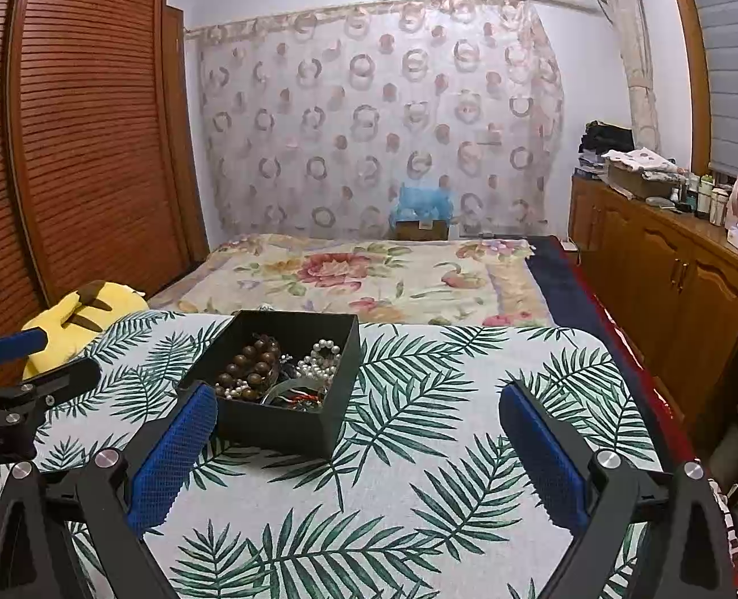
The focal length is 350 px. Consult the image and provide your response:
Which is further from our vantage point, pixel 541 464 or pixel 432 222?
pixel 432 222

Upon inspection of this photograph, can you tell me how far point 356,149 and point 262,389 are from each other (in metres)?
1.959

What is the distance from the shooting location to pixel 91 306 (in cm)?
61.9

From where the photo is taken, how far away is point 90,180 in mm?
787

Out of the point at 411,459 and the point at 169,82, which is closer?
the point at 411,459

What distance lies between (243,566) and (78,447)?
8.76 inches

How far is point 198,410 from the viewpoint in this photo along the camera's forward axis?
96mm

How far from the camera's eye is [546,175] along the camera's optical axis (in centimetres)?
185.6

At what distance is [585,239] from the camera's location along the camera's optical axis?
1.756m

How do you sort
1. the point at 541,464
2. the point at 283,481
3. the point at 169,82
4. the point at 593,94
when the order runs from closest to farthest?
the point at 541,464, the point at 283,481, the point at 169,82, the point at 593,94

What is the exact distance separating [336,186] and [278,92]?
723 millimetres

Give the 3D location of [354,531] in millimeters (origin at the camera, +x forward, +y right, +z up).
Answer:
(196, -8, -154)

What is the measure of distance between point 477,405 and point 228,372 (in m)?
0.230

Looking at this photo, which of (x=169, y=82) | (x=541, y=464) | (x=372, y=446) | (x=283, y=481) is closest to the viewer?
(x=541, y=464)

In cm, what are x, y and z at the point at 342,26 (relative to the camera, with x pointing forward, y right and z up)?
(161.6, -14.5, 162.4)

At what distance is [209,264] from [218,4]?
1893mm

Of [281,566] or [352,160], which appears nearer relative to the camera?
[281,566]

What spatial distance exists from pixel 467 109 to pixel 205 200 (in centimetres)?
182.2

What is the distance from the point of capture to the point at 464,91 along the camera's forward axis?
1.732 metres

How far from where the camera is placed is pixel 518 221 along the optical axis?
2.004 meters

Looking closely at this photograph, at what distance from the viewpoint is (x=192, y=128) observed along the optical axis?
1.931 meters

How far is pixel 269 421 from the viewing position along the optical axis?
23.6 centimetres

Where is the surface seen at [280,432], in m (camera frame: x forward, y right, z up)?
(0.241, -0.064, -0.099)
